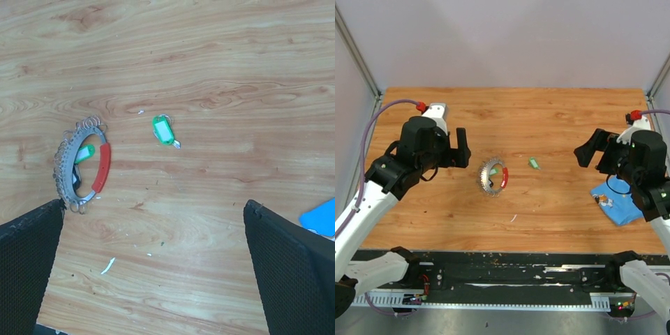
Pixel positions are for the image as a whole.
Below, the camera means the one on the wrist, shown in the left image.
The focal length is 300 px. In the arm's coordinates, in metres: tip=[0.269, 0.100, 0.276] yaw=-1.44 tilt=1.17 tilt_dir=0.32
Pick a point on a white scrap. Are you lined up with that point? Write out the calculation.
White scrap: at (109, 265)
Spot straight below the gripper: (245, 231)
Gap right in the image ≈ -0.202 m
Gap up in the image ≈ -0.047 m
Image right, in the arm's axes = (cos(yaw), sin(yaw)) = (cos(-1.44), sin(-1.44)) = (0.130, -0.991)
Image up, in the arm's axes = (-sin(yaw), cos(yaw)) = (0.991, 0.130)
Move = gap right * image right + gap up * image up = -0.202 * (0.130, -0.991) + (-0.047) * (0.991, 0.130) = (-0.073, 0.194) m
Target = tip + move = (0.269, 0.100) + (-0.073, 0.194) = (0.196, 0.294) m
Distance to move = sqrt((-0.073)^2 + 0.194^2) = 0.207 m
Lined up (within 0.02 m)? 0.207 >= 0.02, so no
